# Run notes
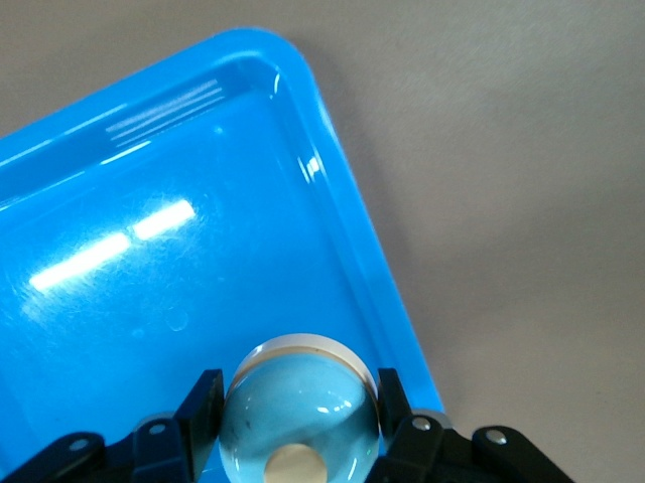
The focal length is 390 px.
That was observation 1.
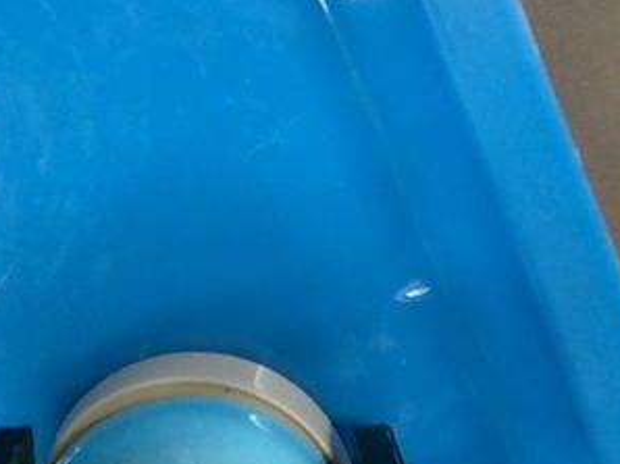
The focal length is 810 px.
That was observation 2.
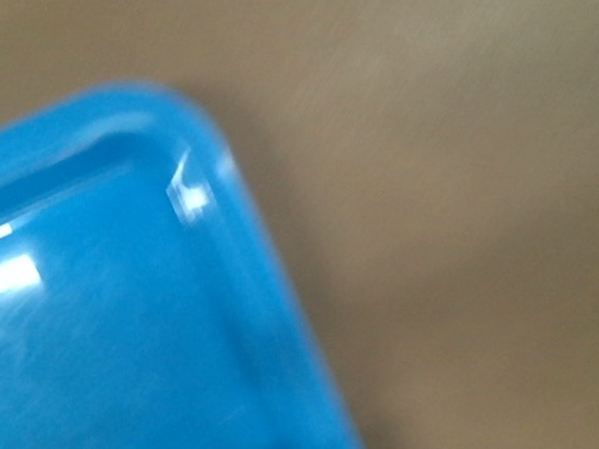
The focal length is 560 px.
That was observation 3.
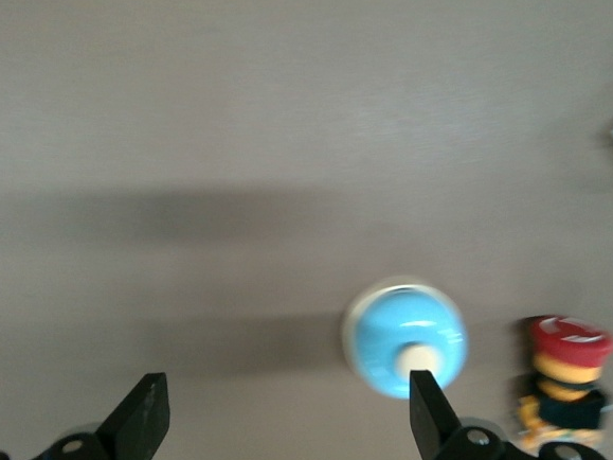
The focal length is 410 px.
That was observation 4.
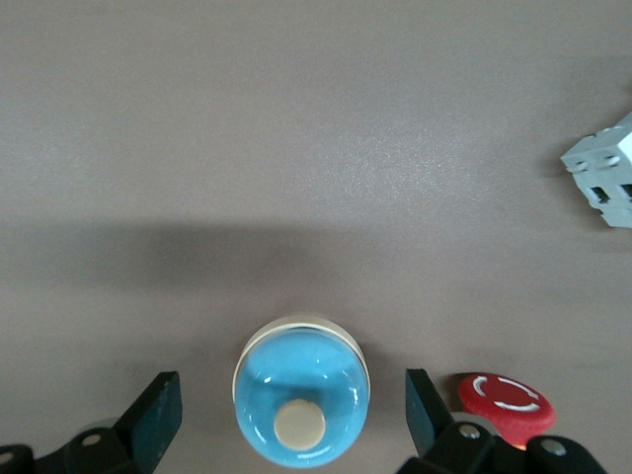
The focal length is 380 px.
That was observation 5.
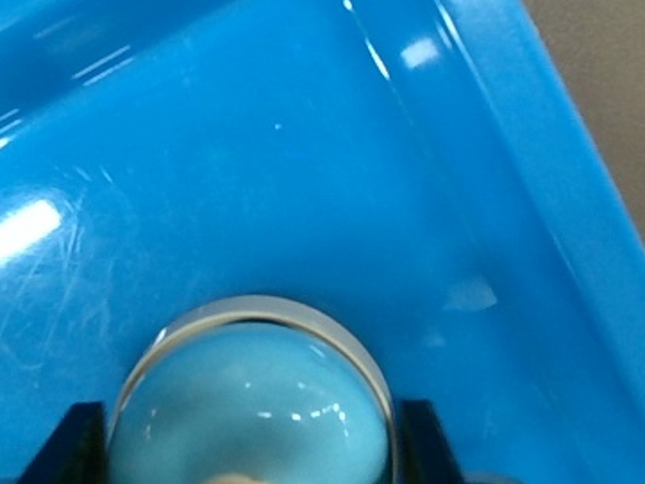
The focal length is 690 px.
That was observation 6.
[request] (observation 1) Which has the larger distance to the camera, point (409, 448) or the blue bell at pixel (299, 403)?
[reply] the blue bell at pixel (299, 403)
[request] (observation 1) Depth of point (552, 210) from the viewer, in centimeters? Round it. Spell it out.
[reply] twenty-three centimetres
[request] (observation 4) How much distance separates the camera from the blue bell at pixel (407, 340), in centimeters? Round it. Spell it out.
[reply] twenty centimetres
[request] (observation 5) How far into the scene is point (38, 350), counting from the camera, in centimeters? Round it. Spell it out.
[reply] eighteen centimetres
